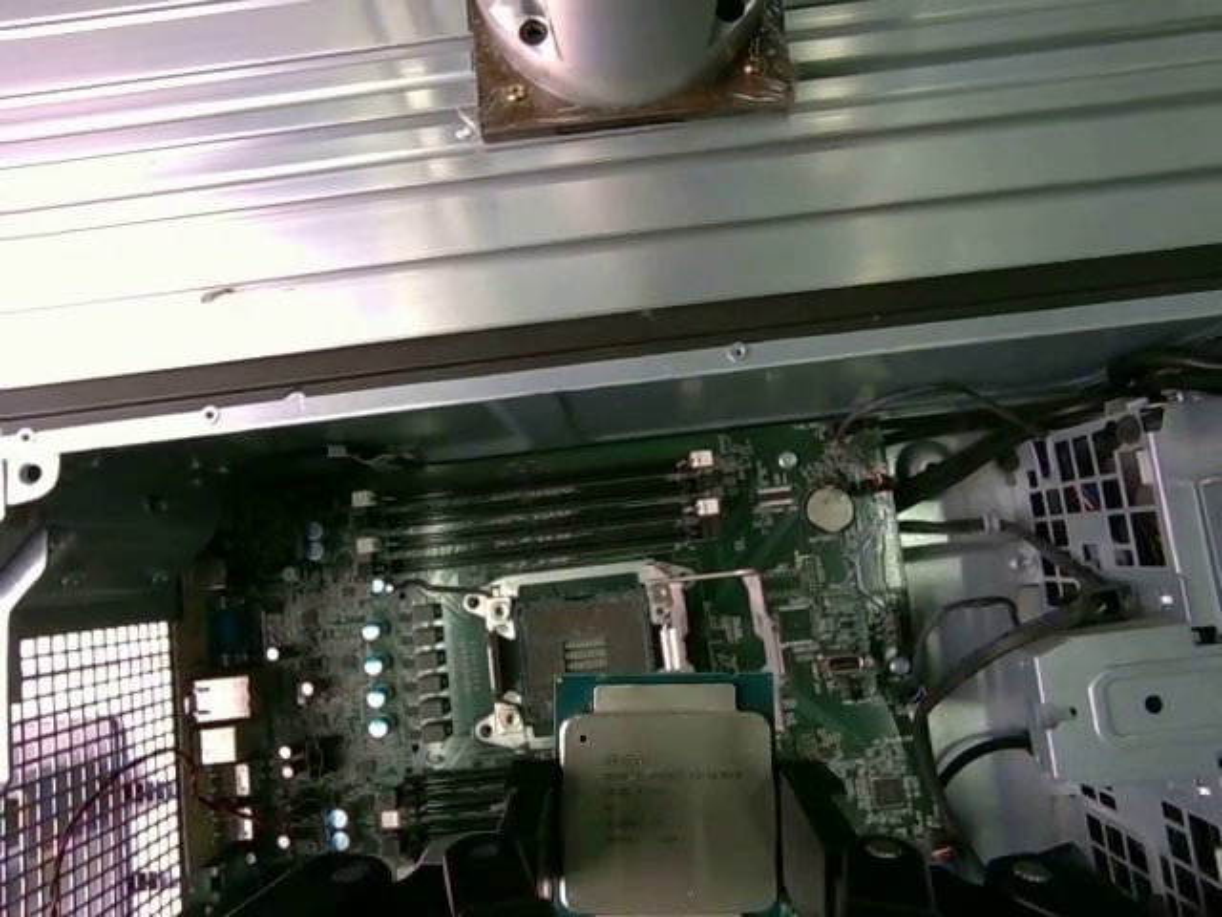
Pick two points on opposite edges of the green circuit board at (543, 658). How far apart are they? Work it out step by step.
True span ≈ 26.0 cm
Edge pixels: (317, 678), (907, 628)
Span in pixels = √((907 - 317)² + (678 - 628)²) = 592 px
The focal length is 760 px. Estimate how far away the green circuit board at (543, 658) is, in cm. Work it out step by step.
Distance = focal length × true span / span in pixels = 760 × 26.0 / 592 = 33.4 cm
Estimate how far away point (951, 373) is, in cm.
27.6
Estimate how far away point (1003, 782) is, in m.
0.33
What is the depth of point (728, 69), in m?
0.38
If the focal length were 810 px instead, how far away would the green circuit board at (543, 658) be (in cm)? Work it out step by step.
Distance = focal length × true span / span in pixels = 810 × 26.0 / 592 = 35.6 cm
